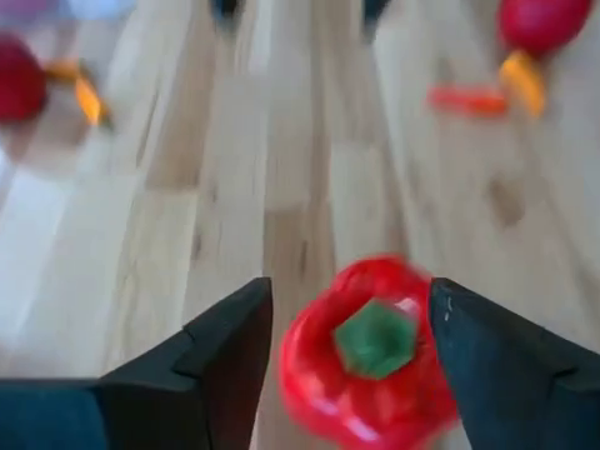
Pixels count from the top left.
[request] Which edge should a side-to-side scan start from, right or left, if the red tomato at 543,24 is meant to come ahead of the small red pepper at 375,414?
[reply] Right
[request] To put a marker next to the red tomato at 543,24 on the side nearest the small red pepper at 375,414, should it go on the left or right of the red tomato at 543,24 in the photo?
[reply] Left
[request] Suppose a haze effect is added that grows stronger toward the top of the picture; which of the small red pepper at 375,414 or the red tomato at 543,24 looks hazier?
[reply] The red tomato
[request] Does the small red pepper at 375,414 fail to be nearer the lens than the red tomato at 543,24?
[reply] No
